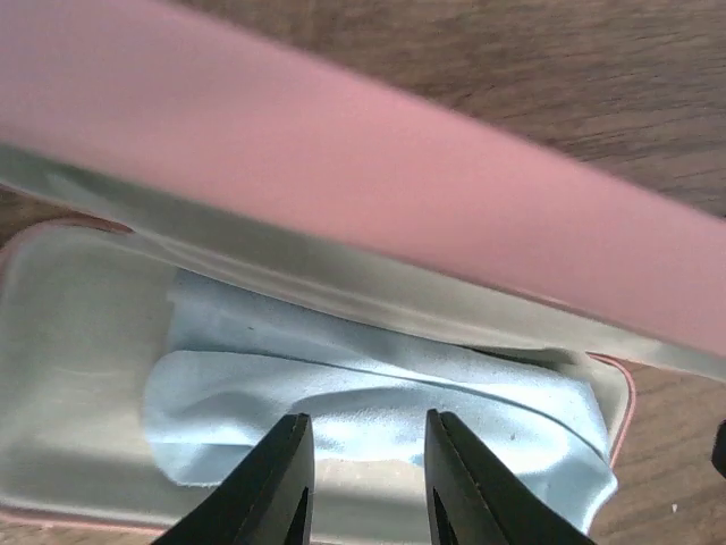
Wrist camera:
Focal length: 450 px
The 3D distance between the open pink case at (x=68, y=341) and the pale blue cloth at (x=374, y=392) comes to 3.1 inches.
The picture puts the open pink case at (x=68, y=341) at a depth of 4.3 inches.
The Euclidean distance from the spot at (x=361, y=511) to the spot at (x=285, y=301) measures 2.7 inches.
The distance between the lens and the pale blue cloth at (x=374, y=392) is 4.8 inches.
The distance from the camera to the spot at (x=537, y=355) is 5.2 inches.
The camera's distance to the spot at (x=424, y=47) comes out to 4.5 inches.
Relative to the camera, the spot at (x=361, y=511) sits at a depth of 5.3 inches.
